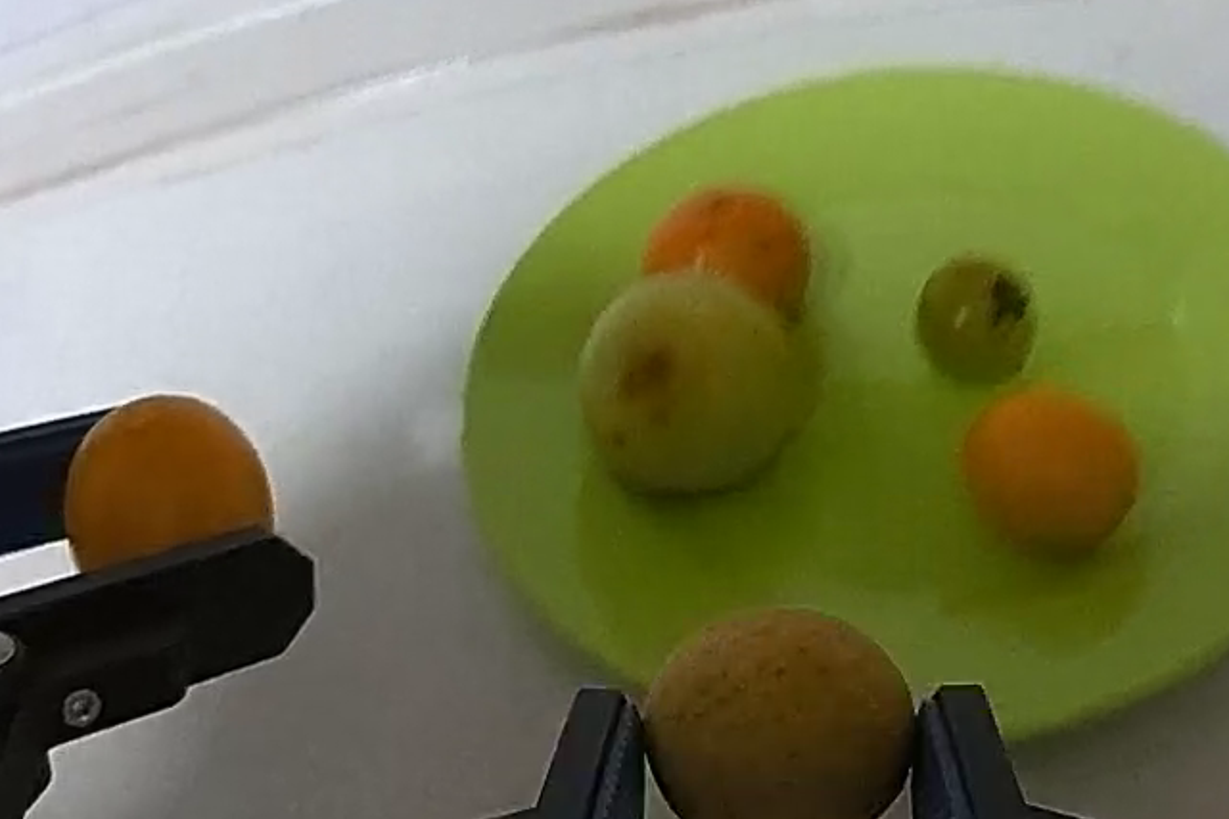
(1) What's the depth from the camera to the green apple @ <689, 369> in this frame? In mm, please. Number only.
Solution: 243
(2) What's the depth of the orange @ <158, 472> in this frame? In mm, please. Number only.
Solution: 141
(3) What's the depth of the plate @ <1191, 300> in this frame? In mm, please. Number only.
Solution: 288
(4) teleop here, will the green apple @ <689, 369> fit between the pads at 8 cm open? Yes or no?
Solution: Yes
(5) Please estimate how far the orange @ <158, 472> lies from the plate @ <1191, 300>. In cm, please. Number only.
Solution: 24.0
